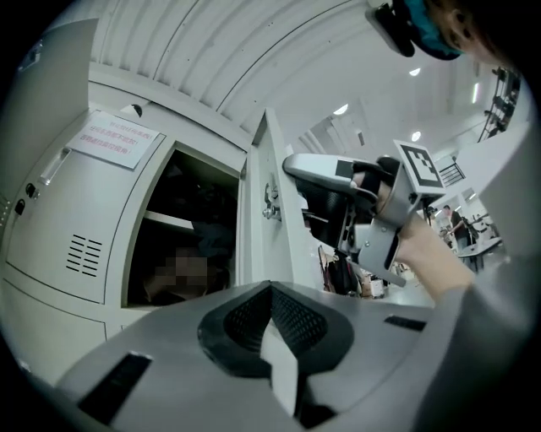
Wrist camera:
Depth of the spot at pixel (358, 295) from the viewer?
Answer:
approx. 1.39 meters
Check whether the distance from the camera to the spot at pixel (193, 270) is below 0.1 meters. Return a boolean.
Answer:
false
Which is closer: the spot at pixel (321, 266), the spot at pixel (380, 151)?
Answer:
the spot at pixel (321, 266)
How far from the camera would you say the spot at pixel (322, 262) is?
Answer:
approx. 1.71 meters
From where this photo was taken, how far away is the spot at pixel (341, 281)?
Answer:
approx. 1.57 meters
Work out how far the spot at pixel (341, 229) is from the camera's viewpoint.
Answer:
approx. 0.15 meters
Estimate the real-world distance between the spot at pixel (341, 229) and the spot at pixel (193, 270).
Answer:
approx. 0.34 meters
